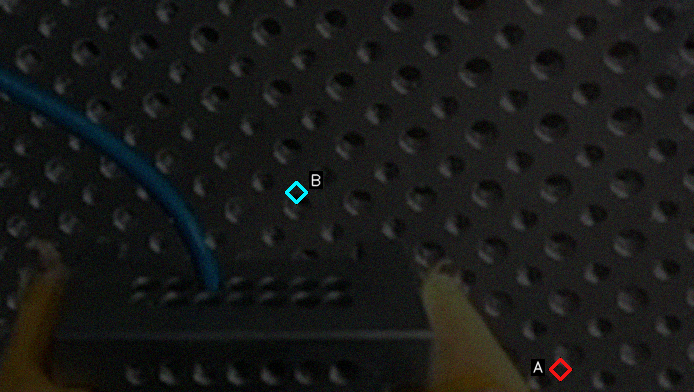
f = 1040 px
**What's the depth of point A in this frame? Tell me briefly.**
Approximately 0.356 m.

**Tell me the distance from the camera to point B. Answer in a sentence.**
I'd estimate 0.339 m.

